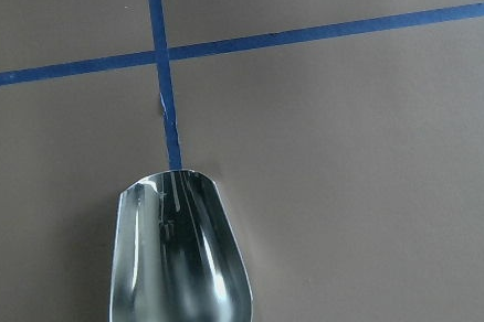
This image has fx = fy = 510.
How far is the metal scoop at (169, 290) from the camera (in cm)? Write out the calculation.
Real size ≈ 9.6 cm
Endpoints: (111, 290), (250, 290)
Apparent size = 250 − 111 = 139 px
Depth = focal length × real size ÷ apparent size = 510 × 9.6 ÷ 139 = 35.2 cm
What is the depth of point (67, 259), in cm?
39.0
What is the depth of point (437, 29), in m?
0.39
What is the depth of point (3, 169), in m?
0.39
